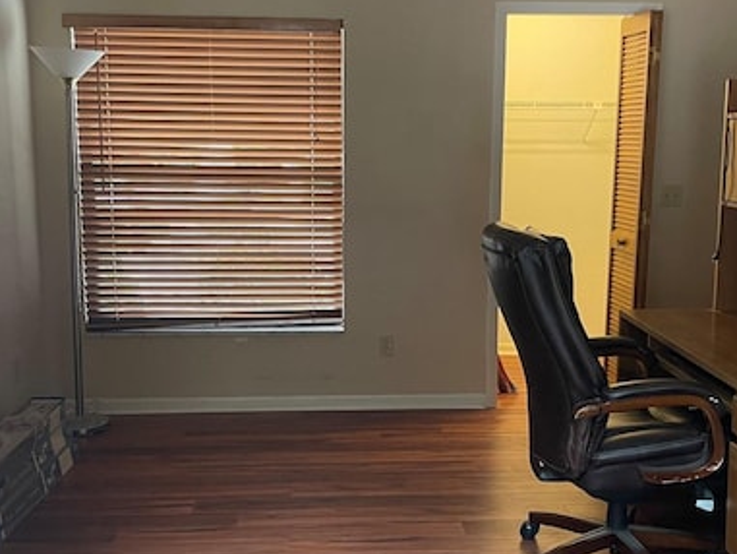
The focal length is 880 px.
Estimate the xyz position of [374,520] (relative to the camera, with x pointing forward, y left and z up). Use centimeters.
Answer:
(336, -2, -93)

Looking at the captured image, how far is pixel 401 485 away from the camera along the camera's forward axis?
3.71 m

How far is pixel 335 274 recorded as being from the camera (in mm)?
4720

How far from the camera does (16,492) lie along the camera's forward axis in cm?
338

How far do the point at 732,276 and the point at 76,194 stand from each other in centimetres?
310

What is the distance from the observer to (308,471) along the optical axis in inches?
152

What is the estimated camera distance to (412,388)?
15.7ft

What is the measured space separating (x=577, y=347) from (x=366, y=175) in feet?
7.51

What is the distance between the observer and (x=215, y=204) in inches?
182

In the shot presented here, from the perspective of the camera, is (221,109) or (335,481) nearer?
(335,481)

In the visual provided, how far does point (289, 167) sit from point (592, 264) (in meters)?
2.29

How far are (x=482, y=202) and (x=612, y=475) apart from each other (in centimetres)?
223

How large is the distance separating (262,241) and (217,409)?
939 mm

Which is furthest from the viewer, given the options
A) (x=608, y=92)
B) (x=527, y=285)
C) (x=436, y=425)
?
(x=608, y=92)

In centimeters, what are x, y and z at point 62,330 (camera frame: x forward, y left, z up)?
(464, 161, -28)

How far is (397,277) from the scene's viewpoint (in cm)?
470

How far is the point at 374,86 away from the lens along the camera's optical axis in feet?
14.9

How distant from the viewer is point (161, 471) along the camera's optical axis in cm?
388

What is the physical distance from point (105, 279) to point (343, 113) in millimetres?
1528

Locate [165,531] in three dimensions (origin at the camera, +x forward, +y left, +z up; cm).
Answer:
(328, 76, -95)

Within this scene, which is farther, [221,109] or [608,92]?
[608,92]

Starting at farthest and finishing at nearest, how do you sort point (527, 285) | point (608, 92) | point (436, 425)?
point (608, 92), point (436, 425), point (527, 285)

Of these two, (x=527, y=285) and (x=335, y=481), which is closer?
(x=527, y=285)
